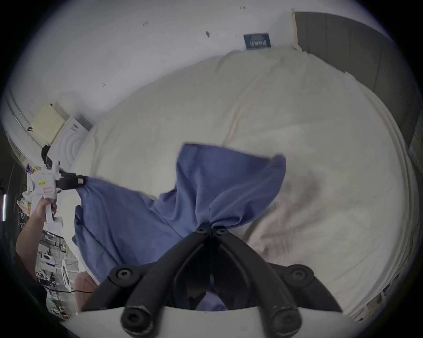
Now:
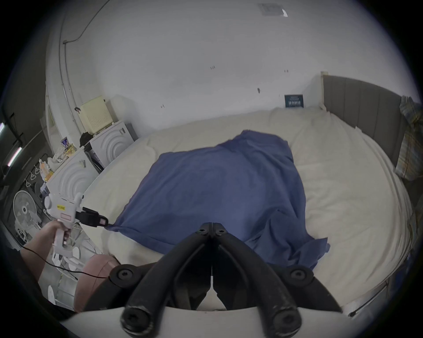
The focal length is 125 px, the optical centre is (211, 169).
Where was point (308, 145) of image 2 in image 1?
[274, 93]
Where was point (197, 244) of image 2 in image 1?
on the gripper
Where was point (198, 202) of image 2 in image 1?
[116, 214]
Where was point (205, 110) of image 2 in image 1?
[148, 73]
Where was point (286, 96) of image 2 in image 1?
[246, 36]
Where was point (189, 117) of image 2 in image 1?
[133, 86]
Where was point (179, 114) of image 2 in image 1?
[122, 86]
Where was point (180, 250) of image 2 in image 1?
on the gripper
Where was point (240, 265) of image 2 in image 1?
on the gripper
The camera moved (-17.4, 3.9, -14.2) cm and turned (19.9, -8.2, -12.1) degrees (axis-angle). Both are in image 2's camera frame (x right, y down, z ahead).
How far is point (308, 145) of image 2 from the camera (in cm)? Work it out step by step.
In image 1: (274, 93)
Lens distortion: too large to triangulate
Depth ≈ 38.8 cm
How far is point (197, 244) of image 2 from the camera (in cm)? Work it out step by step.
In image 1: it moves with the camera, so can't triangulate
Depth ≈ 7.5 cm
